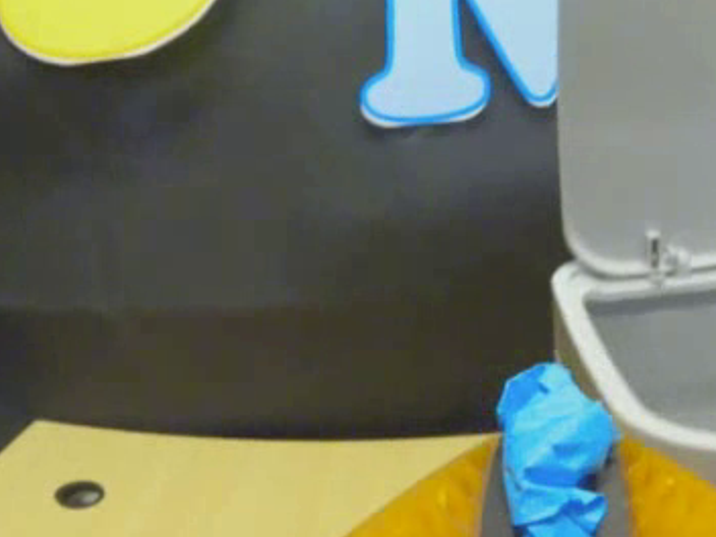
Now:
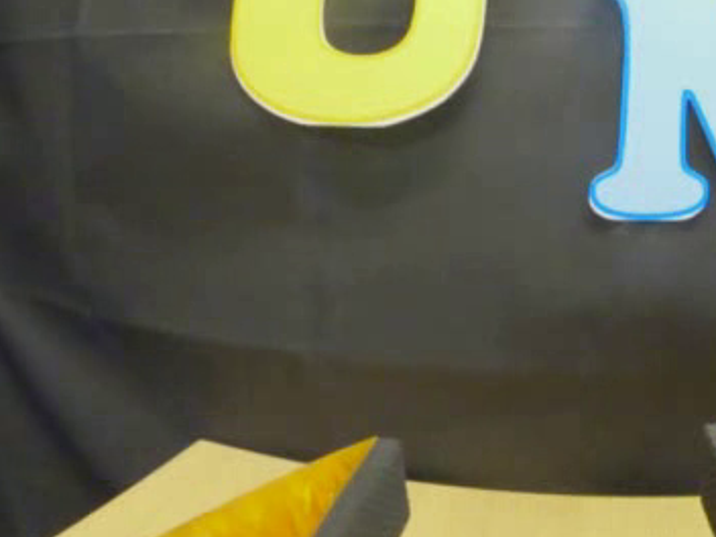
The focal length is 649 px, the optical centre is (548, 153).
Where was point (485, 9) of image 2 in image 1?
out of view
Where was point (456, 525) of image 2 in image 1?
[286, 488]
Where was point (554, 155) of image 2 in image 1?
[326, 67]
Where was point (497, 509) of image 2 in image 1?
[324, 464]
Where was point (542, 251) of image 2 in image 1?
[323, 170]
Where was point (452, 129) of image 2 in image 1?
[221, 51]
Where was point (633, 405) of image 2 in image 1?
[446, 332]
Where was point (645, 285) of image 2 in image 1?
[438, 196]
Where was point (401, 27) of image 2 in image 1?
out of view
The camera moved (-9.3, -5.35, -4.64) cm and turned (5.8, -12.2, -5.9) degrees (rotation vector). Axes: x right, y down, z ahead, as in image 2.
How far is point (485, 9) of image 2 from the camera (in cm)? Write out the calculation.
Match in image 1: out of view, so can't triangulate
Depth ≈ 72.8 cm
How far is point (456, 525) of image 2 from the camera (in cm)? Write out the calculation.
Match in image 1: (286, 488)
Lens distortion: too large to triangulate
Depth ≈ 60.1 cm
